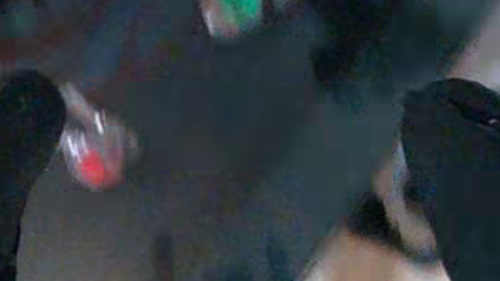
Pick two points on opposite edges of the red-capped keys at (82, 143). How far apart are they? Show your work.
True span ≈ 3.1 cm
Endpoints: (67, 166), (105, 111)
Span in pixels = sqrt((105 - 67)^2 + (166 - 111)^2) = 67 px
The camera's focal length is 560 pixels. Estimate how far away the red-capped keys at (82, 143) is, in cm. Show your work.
Depth = focal length * true span / span in pixels = 560 * 3.1 / 67 = 25.9 cm
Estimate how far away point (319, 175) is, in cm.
26.1
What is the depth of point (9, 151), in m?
0.08
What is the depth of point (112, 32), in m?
0.28
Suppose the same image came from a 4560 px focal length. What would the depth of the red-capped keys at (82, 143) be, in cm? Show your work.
Depth = focal length * true span / span in pixels = 4560 * 3.1 / 67 = 211.0 cm
